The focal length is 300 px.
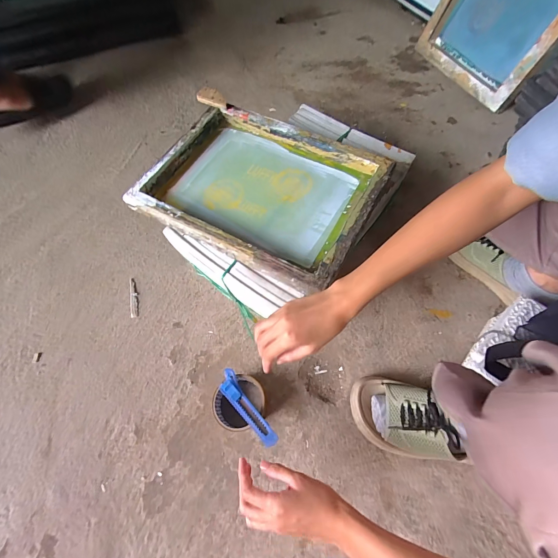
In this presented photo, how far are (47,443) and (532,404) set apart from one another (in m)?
0.662

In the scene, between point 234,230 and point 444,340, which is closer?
point 234,230

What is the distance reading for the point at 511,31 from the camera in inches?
32.64

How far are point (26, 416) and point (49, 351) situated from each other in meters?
0.112

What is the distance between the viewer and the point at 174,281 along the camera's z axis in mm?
635

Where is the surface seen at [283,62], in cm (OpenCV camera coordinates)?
(1.5, -74.8, 100.5)

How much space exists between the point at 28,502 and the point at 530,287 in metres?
0.891

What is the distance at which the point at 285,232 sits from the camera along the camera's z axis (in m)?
0.514

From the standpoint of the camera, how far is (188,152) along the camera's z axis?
0.590 m

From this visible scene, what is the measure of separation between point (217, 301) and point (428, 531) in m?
0.493

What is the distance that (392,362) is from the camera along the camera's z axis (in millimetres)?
559

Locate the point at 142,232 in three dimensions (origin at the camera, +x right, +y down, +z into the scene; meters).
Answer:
(-0.313, -0.110, 0.691)

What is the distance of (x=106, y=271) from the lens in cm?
64.9

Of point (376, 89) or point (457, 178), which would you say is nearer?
point (457, 178)

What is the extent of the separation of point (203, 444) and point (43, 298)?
44.3 centimetres

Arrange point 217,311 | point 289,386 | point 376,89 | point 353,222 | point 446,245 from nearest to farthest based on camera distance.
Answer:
point 446,245, point 353,222, point 289,386, point 217,311, point 376,89

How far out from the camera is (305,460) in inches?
19.57

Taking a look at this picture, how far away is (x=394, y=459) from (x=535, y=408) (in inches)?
15.36

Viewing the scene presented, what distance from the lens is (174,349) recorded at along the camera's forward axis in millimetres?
580

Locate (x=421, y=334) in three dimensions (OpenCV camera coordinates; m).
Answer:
(0.273, 0.104, 0.583)

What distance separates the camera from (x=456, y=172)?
768mm

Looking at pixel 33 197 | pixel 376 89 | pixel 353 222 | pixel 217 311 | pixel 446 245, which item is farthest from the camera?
pixel 376 89

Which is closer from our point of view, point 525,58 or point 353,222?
point 353,222
